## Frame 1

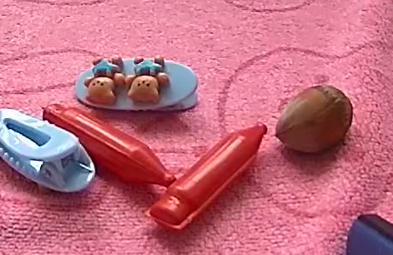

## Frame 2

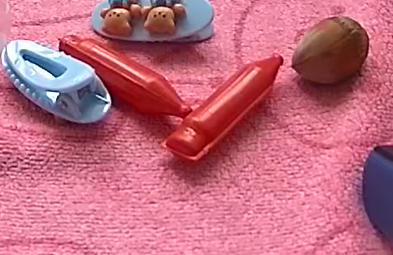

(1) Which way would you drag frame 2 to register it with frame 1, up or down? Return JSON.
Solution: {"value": "down"}
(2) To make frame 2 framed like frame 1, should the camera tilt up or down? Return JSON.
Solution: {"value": "up"}
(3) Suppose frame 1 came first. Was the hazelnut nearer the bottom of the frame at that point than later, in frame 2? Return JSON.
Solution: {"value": "yes"}
